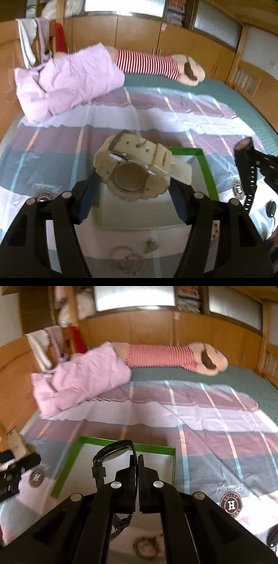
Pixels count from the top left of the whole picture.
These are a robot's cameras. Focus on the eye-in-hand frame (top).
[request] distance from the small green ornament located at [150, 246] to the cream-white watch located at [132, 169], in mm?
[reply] Approx. 267 millimeters
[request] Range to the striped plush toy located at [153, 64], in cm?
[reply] Approx. 90.7 centimeters
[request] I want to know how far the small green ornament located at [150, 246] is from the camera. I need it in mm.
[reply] Approx. 228 millimeters
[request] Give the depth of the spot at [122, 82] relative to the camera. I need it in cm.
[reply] Approx. 66.7 centimeters
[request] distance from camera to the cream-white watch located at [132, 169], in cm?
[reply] Approx. 8.9 centimeters
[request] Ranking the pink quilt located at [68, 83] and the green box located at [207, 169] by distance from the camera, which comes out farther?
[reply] The pink quilt
